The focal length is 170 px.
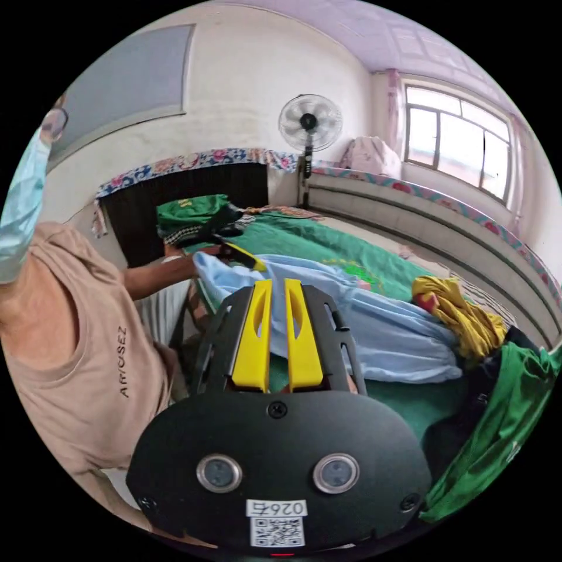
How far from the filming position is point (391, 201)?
4.213 ft

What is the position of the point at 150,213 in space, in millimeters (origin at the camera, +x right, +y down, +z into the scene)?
(-1100, -604, 1032)

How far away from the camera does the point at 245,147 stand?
4.104 ft

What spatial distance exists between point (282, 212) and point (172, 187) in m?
0.98

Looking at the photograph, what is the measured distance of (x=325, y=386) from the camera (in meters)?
0.06

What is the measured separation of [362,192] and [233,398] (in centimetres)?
194.4

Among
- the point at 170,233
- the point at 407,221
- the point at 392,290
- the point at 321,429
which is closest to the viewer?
the point at 321,429

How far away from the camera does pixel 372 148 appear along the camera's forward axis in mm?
1921

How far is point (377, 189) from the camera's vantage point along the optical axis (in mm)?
1330

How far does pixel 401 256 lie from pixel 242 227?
1.05 metres

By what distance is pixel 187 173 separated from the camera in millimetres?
1065

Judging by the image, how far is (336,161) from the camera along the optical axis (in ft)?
7.36

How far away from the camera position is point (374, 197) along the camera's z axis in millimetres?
1395

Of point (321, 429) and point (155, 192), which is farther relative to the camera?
point (155, 192)

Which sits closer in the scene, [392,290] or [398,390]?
[398,390]

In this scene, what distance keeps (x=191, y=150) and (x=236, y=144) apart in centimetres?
45.9

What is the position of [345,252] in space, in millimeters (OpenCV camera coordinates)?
(331, -181, 840)

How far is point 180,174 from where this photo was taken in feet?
3.40

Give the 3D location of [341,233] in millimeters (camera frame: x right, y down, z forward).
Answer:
(370, -340, 1004)

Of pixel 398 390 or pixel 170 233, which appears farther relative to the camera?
pixel 170 233

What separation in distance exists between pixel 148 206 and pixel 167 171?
0.33m

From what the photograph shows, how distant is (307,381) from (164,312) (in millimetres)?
749

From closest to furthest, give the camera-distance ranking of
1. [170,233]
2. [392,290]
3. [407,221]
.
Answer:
[392,290], [170,233], [407,221]
